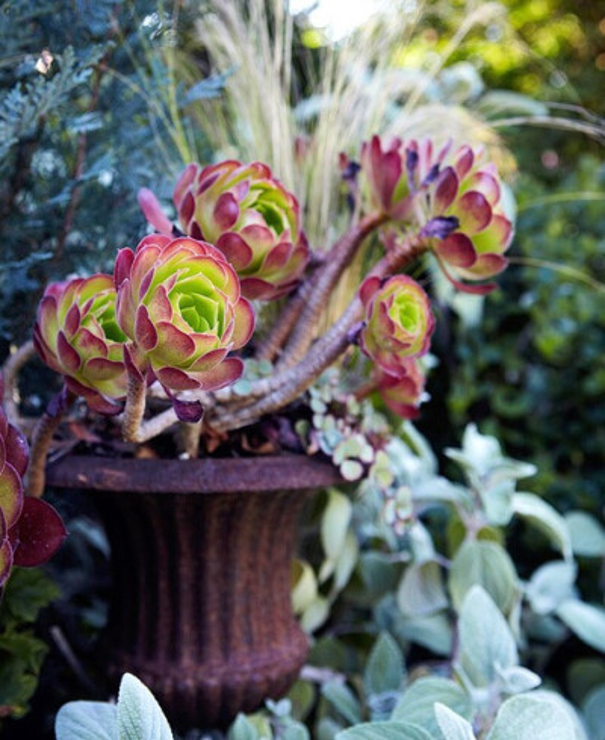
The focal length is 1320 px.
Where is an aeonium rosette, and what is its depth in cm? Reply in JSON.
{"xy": [182, 314], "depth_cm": 123.1}
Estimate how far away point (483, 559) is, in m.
1.870
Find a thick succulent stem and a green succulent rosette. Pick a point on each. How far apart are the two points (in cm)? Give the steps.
Thick succulent stem: at (318, 351), depth ≈ 150.3 cm
Green succulent rosette: at (241, 223), depth ≈ 139.9 cm
Gap across the image ≈ 15.8 cm
Depth gap = 150.3 − 139.9 = 10.4 cm
Straight-line distance = √(gap across the image² + depth gap²) = √(15.8² + 10.4²) = 18.9 cm
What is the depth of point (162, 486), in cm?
146.3
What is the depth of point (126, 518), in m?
1.597
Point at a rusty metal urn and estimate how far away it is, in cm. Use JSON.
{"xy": [201, 574], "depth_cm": 159.7}
